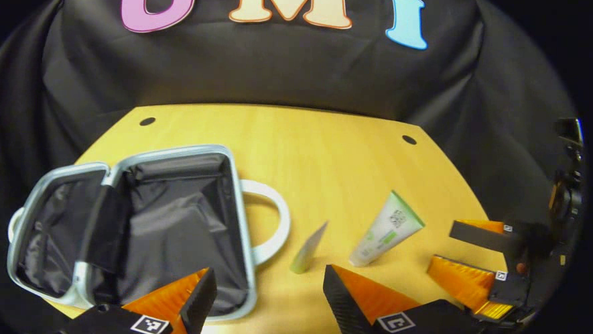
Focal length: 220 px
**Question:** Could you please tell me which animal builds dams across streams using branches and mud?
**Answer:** The beaver builds dams from branches and mud.

**Question:** At what distance from the camera does the small green tube at (309, 249) appear? Tell me briefly.
**Answer:** The camera is 9.4in from the small green tube at (309, 249).

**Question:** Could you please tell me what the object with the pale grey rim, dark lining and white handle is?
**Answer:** It looks like a small open suitcase or travel case.

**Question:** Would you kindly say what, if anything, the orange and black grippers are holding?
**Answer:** Nothing, as far as I can see.

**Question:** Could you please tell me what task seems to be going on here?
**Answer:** The robot seems to be getting ready to pack small items into an open case.

